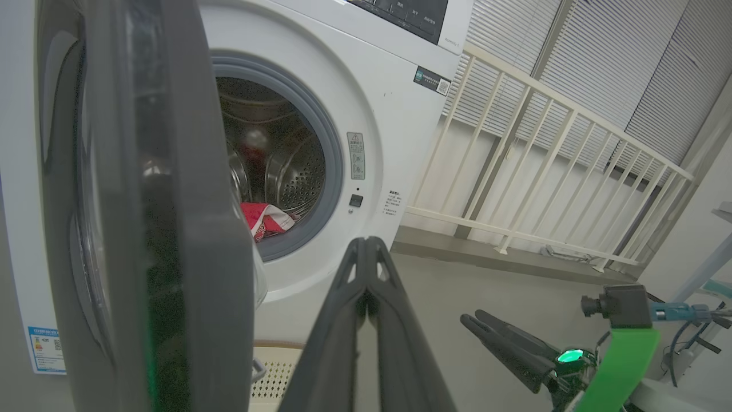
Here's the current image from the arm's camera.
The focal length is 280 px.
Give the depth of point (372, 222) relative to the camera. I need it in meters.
0.496 meters.
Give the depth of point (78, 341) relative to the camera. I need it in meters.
0.309 meters.
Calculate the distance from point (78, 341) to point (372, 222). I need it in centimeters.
41.6 centimeters.
